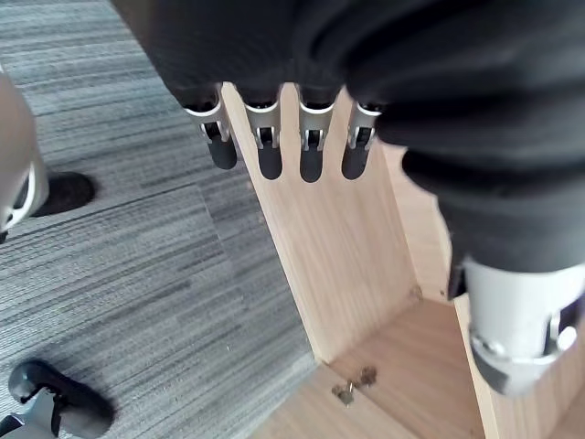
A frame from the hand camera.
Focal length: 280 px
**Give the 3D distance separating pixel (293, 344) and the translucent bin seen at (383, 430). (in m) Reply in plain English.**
I don't see any translucent bin in this image.

